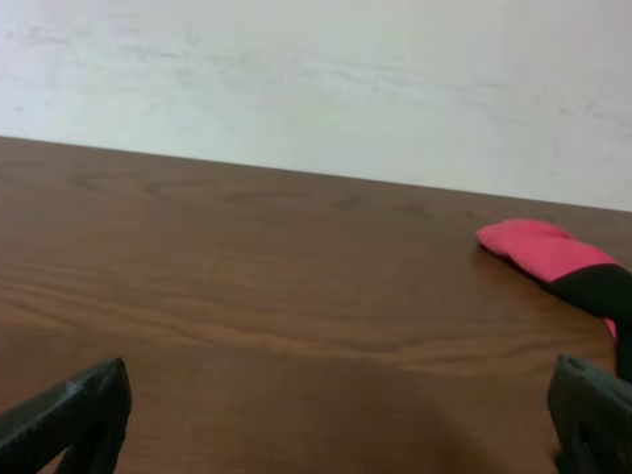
[INFO] the point at (x=433, y=292) camera distance (cm): 40.2
[INFO] depth of the point at (x=587, y=186) (cm): 58.5
[INFO] true distance the point at (x=374, y=178) to the point at (x=587, y=186) (cm): 30.3
[INFO] more distant: the point at (x=303, y=424) or the point at (x=561, y=416): point at (x=303, y=424)
[INFO] extra camera distance the point at (x=374, y=178) compared to the point at (x=140, y=217) (cm): 13.8
[INFO] 3D distance between the point at (x=34, y=267) and the point at (x=433, y=292) (cm): 36.1
